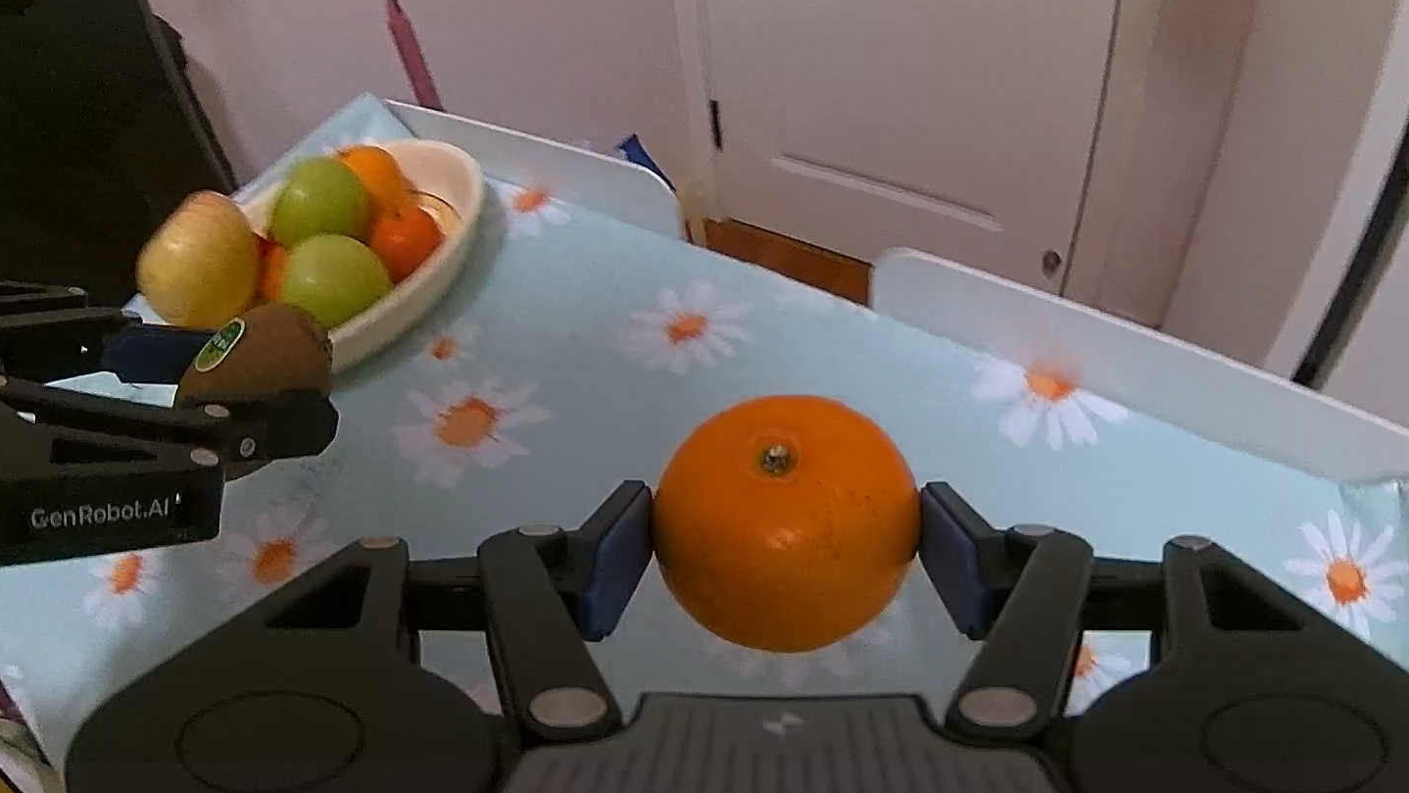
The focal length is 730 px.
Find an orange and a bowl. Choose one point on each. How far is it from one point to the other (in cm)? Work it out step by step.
Orange: at (783, 522), depth ≈ 11.9 cm
Bowl: at (446, 177), depth ≈ 38.6 cm
Offset in the image plane ≈ 22.5 cm
Depth offset = 38.6 − 11.9 = 26.7 cm
Straight-line distance = √(offset in the image plane² + depth offset²) = √(22.5² + 26.7²) = 34.9 cm
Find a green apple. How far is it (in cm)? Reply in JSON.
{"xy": [320, 195], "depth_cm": 29.8}
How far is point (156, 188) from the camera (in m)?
0.512
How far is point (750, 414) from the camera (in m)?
0.138
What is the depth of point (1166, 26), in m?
0.887
